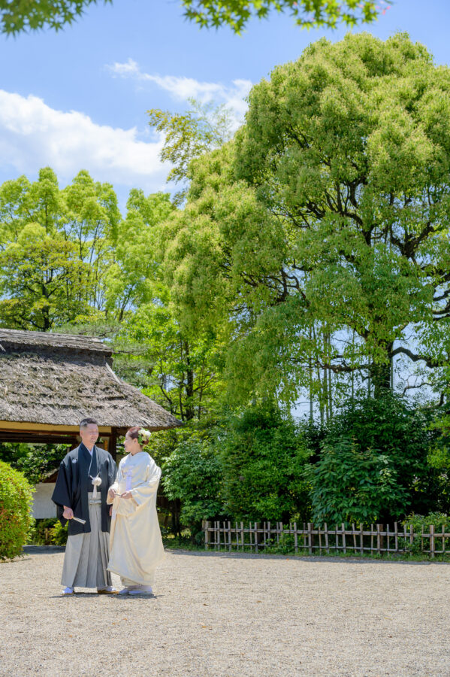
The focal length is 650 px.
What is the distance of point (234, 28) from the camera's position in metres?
2.25

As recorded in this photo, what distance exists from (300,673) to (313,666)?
162 millimetres

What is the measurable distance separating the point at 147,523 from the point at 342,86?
8934mm

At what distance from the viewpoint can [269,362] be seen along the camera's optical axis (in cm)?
1158

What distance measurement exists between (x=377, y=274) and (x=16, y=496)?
21.9ft

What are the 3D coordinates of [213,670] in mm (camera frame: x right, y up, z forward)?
(-59, -1723, 3373)

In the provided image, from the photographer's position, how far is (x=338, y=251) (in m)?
11.4

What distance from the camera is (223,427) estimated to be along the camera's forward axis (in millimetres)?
14602

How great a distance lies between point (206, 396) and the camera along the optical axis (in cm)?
1755

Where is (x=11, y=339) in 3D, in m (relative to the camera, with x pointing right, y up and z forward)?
(-4.24, -0.02, 12.90)

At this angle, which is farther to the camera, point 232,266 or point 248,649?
point 232,266

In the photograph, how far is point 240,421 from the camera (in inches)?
495

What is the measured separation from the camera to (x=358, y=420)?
11.5m

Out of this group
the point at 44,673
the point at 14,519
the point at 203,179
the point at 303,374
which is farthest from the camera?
the point at 203,179

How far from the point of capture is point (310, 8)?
2.19m

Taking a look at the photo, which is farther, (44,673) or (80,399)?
(80,399)

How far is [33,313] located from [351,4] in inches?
866

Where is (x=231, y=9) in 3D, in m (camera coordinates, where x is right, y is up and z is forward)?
(0.02, 1.12, 2.22)

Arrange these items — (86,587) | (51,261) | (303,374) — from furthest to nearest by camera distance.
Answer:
1. (51,261)
2. (303,374)
3. (86,587)

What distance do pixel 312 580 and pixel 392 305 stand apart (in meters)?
5.08

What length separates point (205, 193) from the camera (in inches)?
568

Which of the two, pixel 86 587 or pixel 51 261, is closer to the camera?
pixel 86 587

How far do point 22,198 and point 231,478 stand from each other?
17.3m
